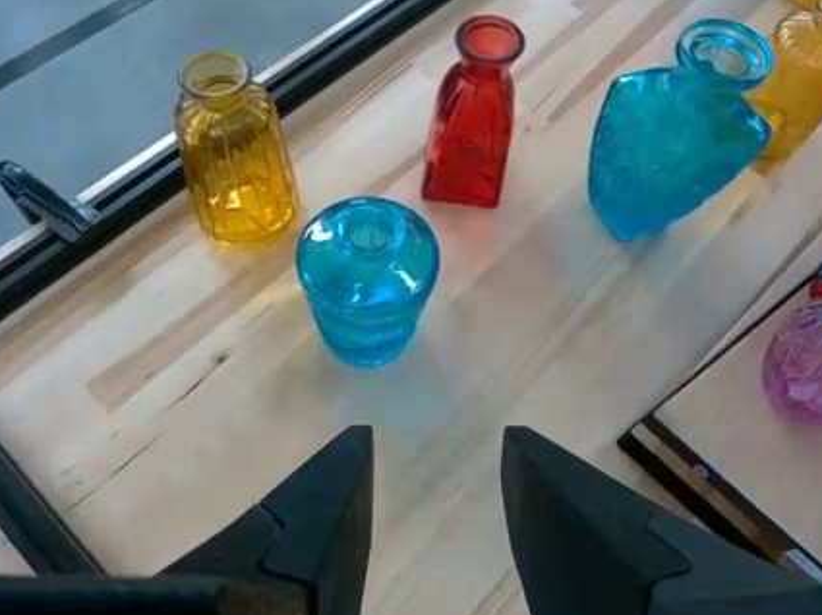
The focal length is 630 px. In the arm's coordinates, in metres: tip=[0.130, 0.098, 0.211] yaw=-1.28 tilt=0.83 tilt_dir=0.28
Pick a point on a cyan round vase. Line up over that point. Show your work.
Cyan round vase: at (368, 279)
Where the gripper would land: (405, 595)
Error right in the image ≈ -0.019 m
Error up in the image ≈ 0.128 m
Image right, in the arm's axes = (cos(yaw), sin(yaw)) = (cos(-1.28), sin(-1.28)) = (0.287, -0.958)
Image up, in the arm's axes = (-sin(yaw), cos(yaw)) = (0.958, 0.287)
Move = error right × image right + error up × image up = -0.019 × (0.287, -0.958) + 0.128 × (0.958, 0.287) = (0.117, 0.055) m
Target = tip + move = (0.130, 0.098) + (0.117, 0.055) = (0.247, 0.153) m
Length of the move = √(0.117² + 0.055²) = 0.129 m
Lined up already (within 0.02 m)? 0.129 ≥ 0.02, so no
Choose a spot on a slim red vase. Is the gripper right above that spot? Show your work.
Slim red vase: at (472, 111)
Where the gripper would land: (405, 595)
Error right in the image ≈ 0.039 m
Error up in the image ≈ 0.249 m
Image right, in the arm's axes = (cos(yaw), sin(yaw)) = (cos(-1.28), sin(-1.28)) = (0.287, -0.958)
Image up, in the arm's axes = (-sin(yaw), cos(yaw)) = (0.958, 0.287)
Move = error right × image right + error up × image up = 0.039 × (0.287, -0.958) + 0.249 × (0.958, 0.287) = (0.250, 0.034) m
Target = tip + move = (0.130, 0.098) + (0.250, 0.034) = (0.380, 0.132) m
Length of the move = √(0.250² + 0.034²) = 0.252 m
Lined up (within 0.02 m)? 0.252 ≥ 0.02, so no
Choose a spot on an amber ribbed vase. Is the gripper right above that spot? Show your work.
Amber ribbed vase: at (236, 149)
Where the gripper would land: (405, 595)
Error right in the image ≈ -0.090 m
Error up in the image ≈ 0.213 m
Image right, in the arm's axes = (cos(yaw), sin(yaw)) = (cos(-1.28), sin(-1.28)) = (0.287, -0.958)
Image up, in the arm's axes = (-sin(yaw), cos(yaw)) = (0.958, 0.287)
Move = error right × image right + error up × image up = -0.090 × (0.287, -0.958) + 0.213 × (0.958, 0.287) = (0.178, 0.147) m
Target = tip + move = (0.130, 0.098) + (0.178, 0.147) = (0.308, 0.245) m
Length of the move = √(0.178² + 0.147²) = 0.231 m
Lined up (within 0.02 m)? 0.231 ≥ 0.02, so no
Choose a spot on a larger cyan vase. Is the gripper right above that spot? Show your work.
Larger cyan vase: at (675, 134)
Where the gripper would land: (405, 595)
Error right in the image ≈ 0.142 m
Error up in the image ≈ 0.215 m
Image right, in the arm's axes = (cos(yaw), sin(yaw)) = (cos(-1.28), sin(-1.28)) = (0.287, -0.958)
Image up, in the arm's axes = (-sin(yaw), cos(yaw)) = (0.958, 0.287)
Move = error right × image right + error up × image up = 0.142 × (0.287, -0.958) + 0.215 × (0.958, 0.287) = (0.247, -0.074) m
Target = tip + move = (0.130, 0.098) + (0.247, -0.074) = (0.377, 0.024) m
Length of the move = √(0.247² + (-0.074)²) = 0.258 m
Lined up (within 0.02 m)? 0.258 ≥ 0.02, so no
